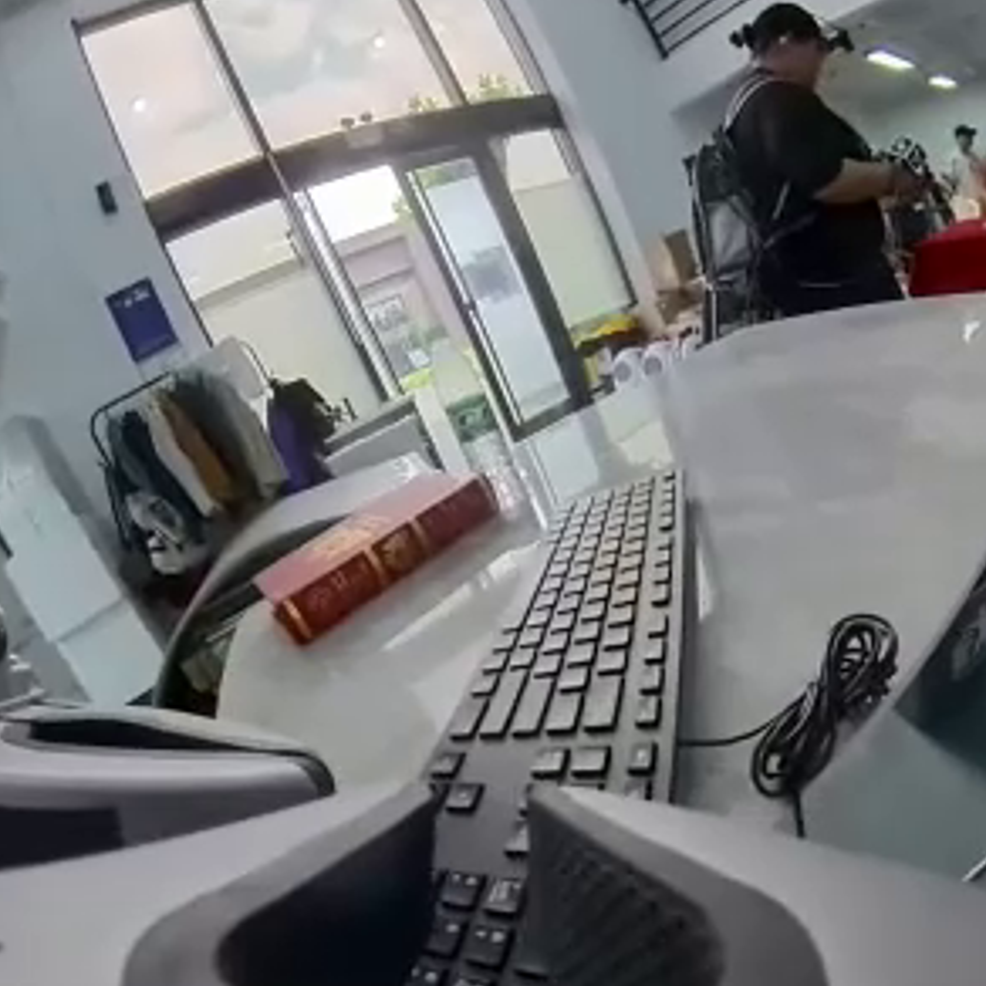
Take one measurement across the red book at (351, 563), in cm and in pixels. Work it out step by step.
True span: about 27.1 cm
Edge pixels: (274, 615), (482, 476)
Span in pixels = sqrt((482 - 274)^2 + (615 - 476)^2) = 250 px
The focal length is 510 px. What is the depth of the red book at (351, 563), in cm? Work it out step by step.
Depth = focal length * true span / span in pixels = 510 * 27.1 / 250 = 55.3 cm
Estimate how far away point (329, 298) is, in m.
3.45
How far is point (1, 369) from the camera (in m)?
2.44
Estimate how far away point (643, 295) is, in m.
4.29
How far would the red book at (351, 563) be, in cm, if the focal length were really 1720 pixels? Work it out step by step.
Depth = focal length * true span / span in pixels = 1720 * 27.1 / 250 = 186.4 cm
